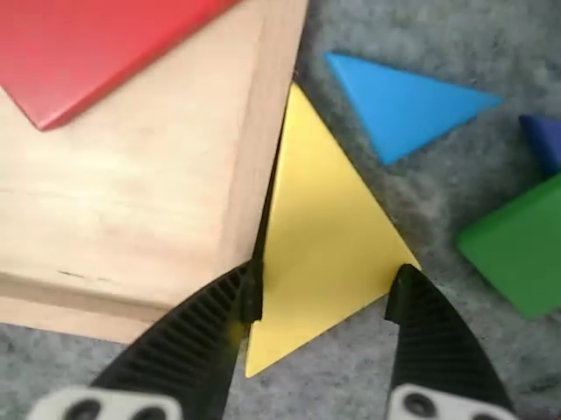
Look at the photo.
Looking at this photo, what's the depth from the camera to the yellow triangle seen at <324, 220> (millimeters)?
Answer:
116
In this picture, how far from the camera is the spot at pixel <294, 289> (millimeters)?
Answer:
122
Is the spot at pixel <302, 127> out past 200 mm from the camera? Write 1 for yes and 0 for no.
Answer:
0
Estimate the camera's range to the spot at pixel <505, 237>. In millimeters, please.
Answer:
113
